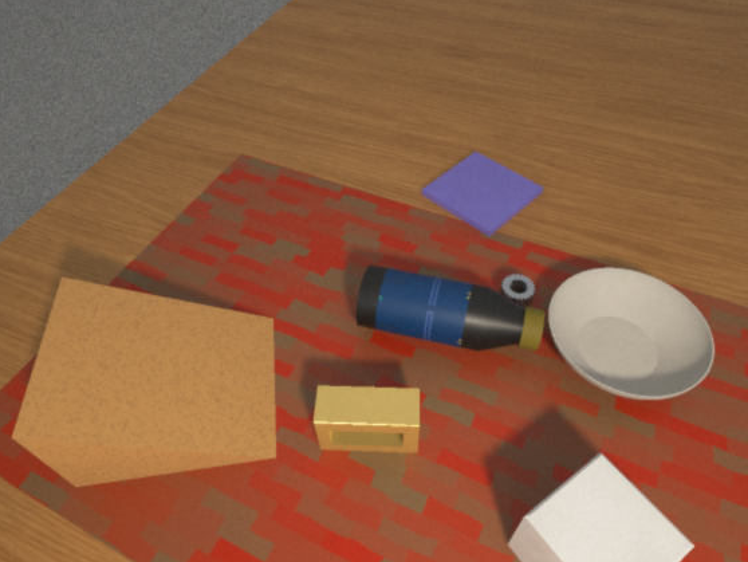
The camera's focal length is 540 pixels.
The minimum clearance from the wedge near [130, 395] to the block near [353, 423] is 29 millimeters.
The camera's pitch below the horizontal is 50°.
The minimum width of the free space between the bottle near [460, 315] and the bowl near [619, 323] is 4 millimeters.
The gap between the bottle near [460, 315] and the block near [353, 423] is 52 millimeters.
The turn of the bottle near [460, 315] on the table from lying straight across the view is 16°.
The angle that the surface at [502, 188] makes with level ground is 0°.
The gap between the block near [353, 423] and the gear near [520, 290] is 115 millimeters.
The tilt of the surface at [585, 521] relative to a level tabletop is 0°.
